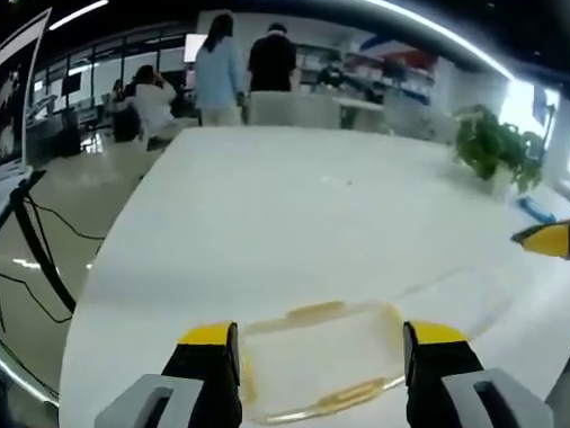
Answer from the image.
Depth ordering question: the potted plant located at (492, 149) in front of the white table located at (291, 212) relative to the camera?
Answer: No
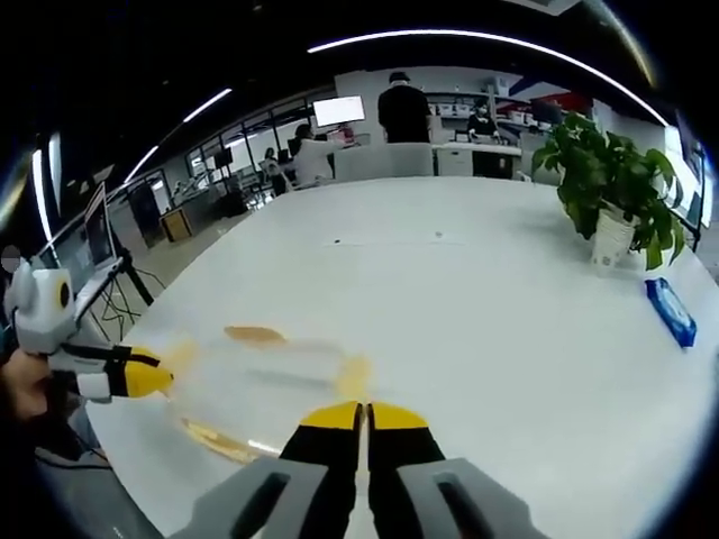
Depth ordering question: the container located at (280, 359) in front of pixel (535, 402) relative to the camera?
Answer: No
